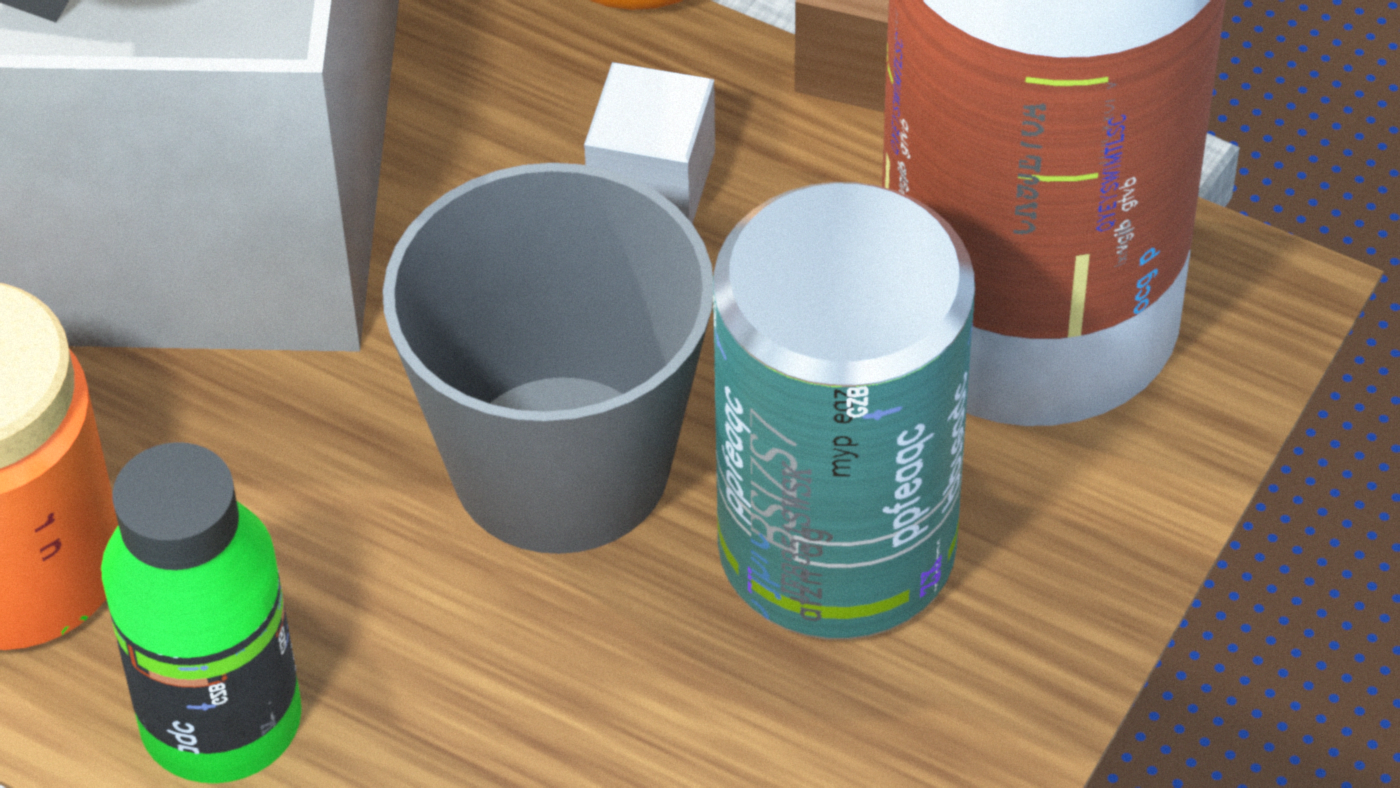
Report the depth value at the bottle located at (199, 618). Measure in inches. 38 in
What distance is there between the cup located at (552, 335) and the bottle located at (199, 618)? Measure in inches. 7 in
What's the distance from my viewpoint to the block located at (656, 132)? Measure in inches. 44 in
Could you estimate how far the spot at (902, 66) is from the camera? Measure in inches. 40 in
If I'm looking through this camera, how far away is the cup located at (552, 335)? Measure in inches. 43 in
